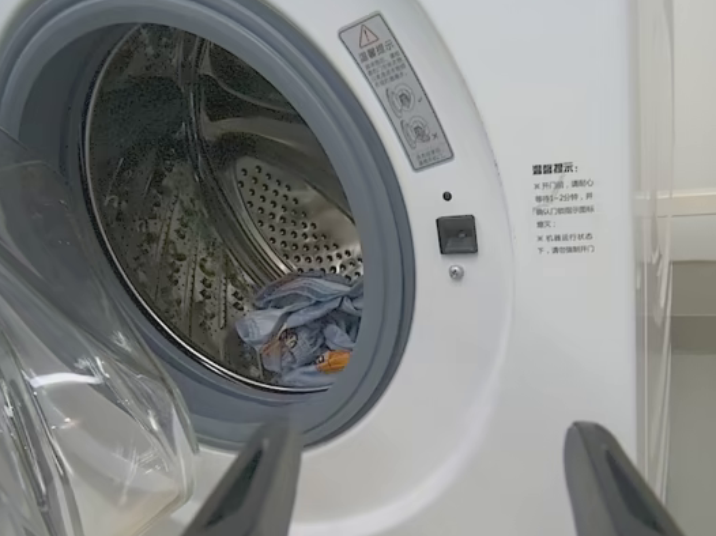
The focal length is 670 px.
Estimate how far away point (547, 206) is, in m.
0.328
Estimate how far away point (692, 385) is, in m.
1.029
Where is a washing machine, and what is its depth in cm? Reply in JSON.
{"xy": [373, 12], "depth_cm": 32.8}
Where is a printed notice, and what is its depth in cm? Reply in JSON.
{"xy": [560, 178], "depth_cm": 32.0}
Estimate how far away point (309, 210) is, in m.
0.756
